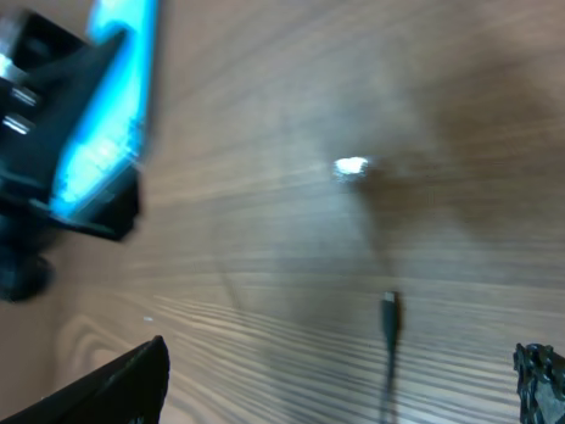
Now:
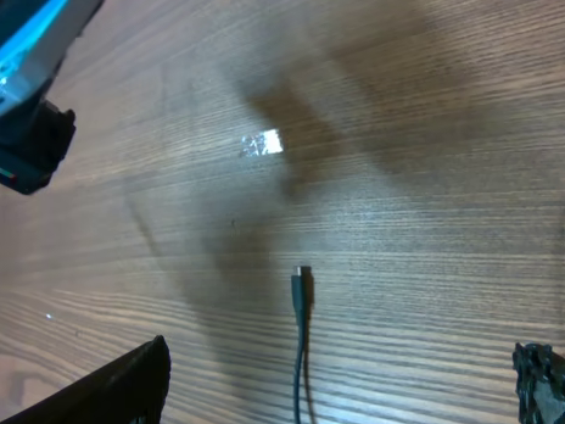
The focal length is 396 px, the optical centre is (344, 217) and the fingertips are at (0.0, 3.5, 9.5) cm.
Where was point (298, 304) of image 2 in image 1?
[386, 328]
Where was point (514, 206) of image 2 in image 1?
out of view
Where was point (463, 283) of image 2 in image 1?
out of view
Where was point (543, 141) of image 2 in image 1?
out of view
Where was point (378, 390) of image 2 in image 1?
out of view
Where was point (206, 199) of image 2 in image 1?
[297, 221]
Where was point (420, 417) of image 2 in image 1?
out of view
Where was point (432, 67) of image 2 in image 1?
[536, 99]
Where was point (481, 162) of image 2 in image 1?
out of view
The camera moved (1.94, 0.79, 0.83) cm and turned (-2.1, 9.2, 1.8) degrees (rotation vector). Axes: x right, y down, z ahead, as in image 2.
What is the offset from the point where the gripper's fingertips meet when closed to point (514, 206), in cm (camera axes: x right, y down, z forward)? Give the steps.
Match in image 1: out of view, so can't triangulate
Depth by eye: about 20.9 cm
Right of the camera = (x - centre x) * depth / focal length = (514 - 344) * 20.9 / 396 = 9.0 cm
Down from the camera = (y - centre y) * depth / focal length = (206 - 217) * 20.9 / 396 = -0.6 cm
From the fingertips = (right, down, depth) - fingertips = (9.0, -0.6, 20.9) - (0.0, 3.5, 9.5) = (9.0, -4.1, 11.4) cm
Between the fingers? no
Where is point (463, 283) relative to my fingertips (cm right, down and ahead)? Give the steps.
Match in image 1: out of view, so can't triangulate
Depth by eye: about 22.1 cm
Right of the camera = (x - centre x) * depth / focal length = (463 - 344) * 22.1 / 396 = 6.6 cm
Down from the camera = (y - centre y) * depth / focal length = (283 - 217) * 22.1 / 396 = 3.7 cm
From the fingertips = (right, down, depth) - fingertips = (6.6, 3.7, 22.1) - (0.0, 3.5, 9.5) = (6.6, 0.2, 12.6) cm
Between the fingers? no
